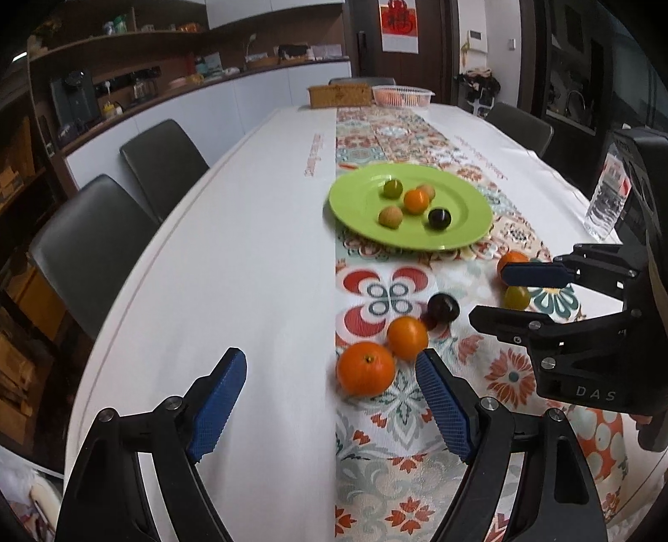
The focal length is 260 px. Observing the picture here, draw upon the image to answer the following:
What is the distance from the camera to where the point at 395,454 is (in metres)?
0.14

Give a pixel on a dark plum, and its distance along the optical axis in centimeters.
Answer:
[443,308], 19.8 centimeters

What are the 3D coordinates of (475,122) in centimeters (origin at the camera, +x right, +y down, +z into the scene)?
(53.7, -57.2, 76.0)

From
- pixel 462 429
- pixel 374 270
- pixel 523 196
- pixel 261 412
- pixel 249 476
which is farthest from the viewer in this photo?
pixel 523 196

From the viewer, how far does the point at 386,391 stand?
0.17 metres

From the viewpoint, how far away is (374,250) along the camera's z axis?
0.919 feet

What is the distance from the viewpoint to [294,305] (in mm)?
236

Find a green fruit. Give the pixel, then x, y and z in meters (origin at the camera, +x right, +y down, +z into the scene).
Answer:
(516, 297), at (0.170, 0.022, 0.197)

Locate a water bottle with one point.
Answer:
[606, 203]

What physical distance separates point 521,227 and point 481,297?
0.17m

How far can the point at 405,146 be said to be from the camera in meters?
0.52

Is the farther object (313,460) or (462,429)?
(313,460)

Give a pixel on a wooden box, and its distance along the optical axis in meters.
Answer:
(340, 96), 0.882 meters

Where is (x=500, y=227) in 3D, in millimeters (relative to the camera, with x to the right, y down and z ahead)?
(226, -62, 299)

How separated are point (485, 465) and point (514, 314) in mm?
97

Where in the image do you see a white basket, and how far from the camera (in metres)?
(403, 96), 0.851 metres

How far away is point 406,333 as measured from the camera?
18.0cm

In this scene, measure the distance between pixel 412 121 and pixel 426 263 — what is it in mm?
672

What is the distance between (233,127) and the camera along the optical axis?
1567 mm

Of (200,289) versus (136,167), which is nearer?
(200,289)

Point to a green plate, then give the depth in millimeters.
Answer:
(347, 205), 320 millimeters

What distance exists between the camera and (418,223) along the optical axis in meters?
0.30

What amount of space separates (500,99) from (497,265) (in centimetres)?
223.4
